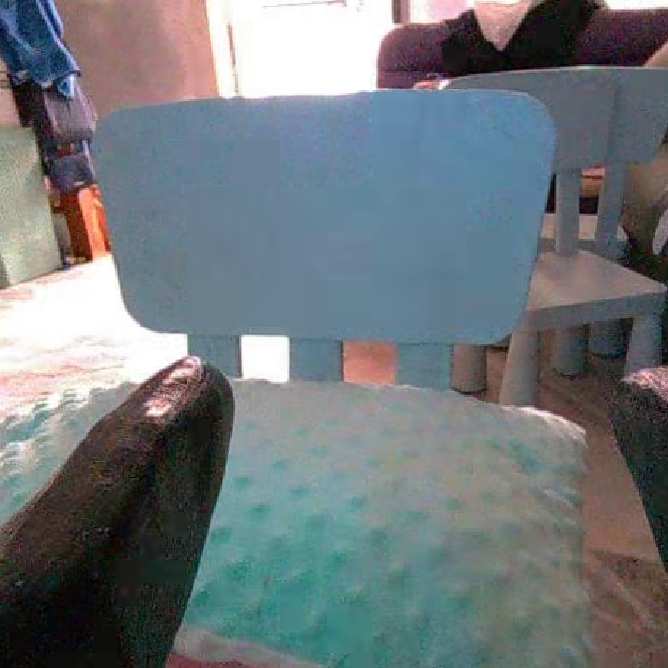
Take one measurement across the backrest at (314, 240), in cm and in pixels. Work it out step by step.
Real size ≈ 35.6 cm
Opposite edges: (112, 243), (537, 237)
Size in pixels = √((537 − 112)² + (243 − 237)²) = 425 px
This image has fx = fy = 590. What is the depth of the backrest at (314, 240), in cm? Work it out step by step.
Distance = focal length × real size / size in pixels = 590 × 35.6 / 425 = 49.4 cm
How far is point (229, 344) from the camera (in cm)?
52.4
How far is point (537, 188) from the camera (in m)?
0.436
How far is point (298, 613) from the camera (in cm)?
25.3
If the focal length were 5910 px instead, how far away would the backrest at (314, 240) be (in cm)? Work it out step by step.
Distance = focal length × real size / size in pixels = 5910 × 35.6 / 425 = 495.0 cm
